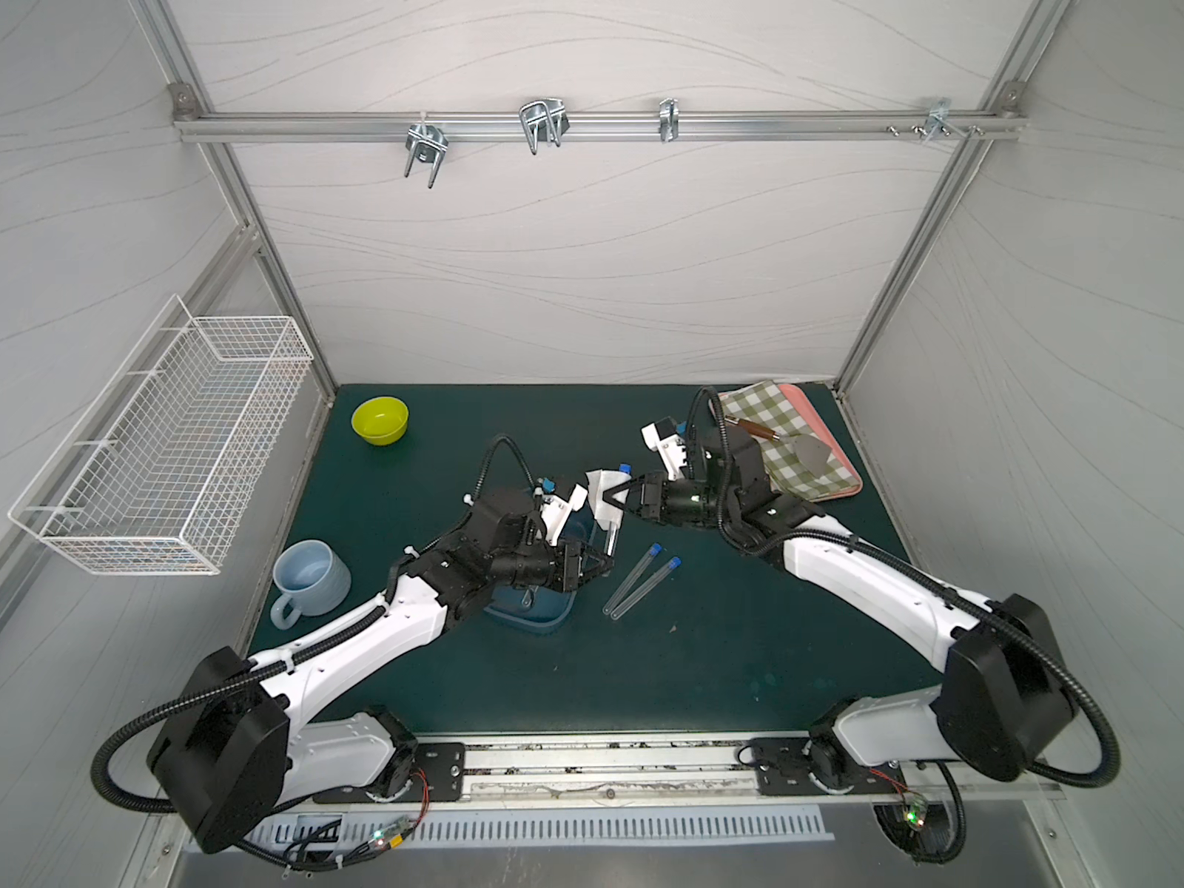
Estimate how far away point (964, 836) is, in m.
0.701
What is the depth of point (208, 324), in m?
0.780
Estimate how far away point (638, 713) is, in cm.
80.3
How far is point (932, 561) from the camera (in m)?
0.997
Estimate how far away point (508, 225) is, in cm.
96.0
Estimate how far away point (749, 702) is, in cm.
81.7
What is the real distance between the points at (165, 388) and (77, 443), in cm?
12.5
